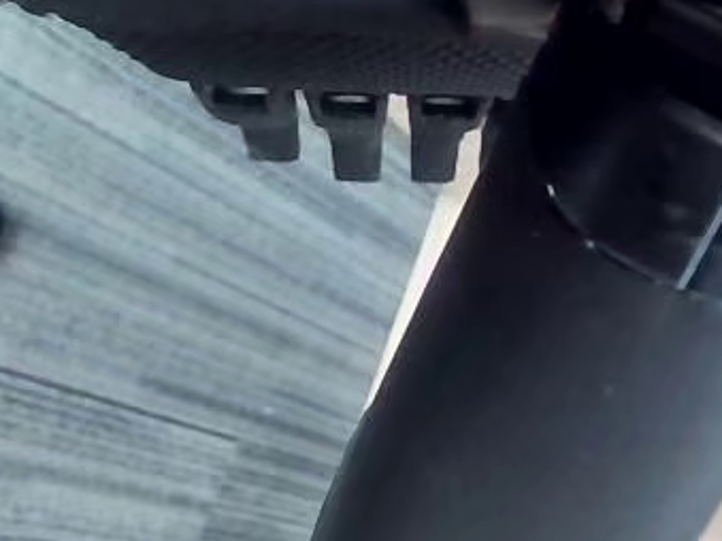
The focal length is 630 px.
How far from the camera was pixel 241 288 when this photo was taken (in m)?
0.596

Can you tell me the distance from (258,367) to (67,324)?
0.161 metres

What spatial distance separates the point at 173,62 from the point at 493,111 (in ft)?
0.160

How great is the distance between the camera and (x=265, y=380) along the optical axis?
1.993 ft

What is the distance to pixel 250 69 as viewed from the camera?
8.7 cm

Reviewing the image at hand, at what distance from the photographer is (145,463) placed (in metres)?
0.547

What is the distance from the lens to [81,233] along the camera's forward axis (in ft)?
1.722

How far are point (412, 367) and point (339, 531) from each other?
0.019 meters

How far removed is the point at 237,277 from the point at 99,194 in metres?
0.129

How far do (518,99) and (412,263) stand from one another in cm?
66.4

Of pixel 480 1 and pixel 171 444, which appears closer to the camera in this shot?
pixel 480 1

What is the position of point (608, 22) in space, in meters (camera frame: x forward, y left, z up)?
(0.050, -0.020, 0.020)

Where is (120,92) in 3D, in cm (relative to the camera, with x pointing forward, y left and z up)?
(54.3, 19.0, 14.2)

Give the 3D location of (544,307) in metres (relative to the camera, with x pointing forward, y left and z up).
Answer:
(0.050, -0.015, -0.003)

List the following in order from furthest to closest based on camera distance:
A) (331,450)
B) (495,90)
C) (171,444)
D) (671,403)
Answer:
(331,450) → (171,444) → (495,90) → (671,403)

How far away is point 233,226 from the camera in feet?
1.948

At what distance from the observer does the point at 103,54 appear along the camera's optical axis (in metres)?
0.535

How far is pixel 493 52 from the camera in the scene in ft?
0.227

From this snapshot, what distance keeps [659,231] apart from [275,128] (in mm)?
110

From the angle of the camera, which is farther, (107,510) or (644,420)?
(107,510)

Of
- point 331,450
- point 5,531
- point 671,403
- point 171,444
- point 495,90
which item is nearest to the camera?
point 671,403

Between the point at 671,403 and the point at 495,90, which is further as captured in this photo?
the point at 495,90

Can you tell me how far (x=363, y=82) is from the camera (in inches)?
3.48
